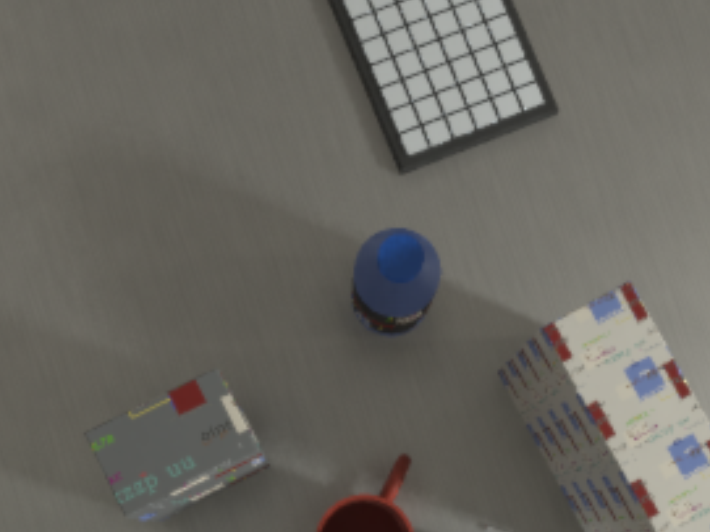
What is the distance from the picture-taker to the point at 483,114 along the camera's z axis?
106.5cm

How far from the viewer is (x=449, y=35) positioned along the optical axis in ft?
3.541

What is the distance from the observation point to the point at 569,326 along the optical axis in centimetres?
82.7

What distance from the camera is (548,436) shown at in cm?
97.2

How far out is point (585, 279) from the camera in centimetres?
105.9

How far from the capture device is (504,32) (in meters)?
1.077
